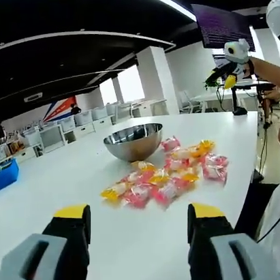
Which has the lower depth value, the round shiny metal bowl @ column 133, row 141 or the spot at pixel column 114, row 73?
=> The round shiny metal bowl @ column 133, row 141 is nearer the lens.
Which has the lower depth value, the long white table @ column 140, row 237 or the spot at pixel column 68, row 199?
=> The long white table @ column 140, row 237 is nearer the lens.
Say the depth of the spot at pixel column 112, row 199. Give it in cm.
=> About 28 centimetres.
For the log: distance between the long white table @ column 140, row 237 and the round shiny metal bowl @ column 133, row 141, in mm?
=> I'd say 240 millimetres.
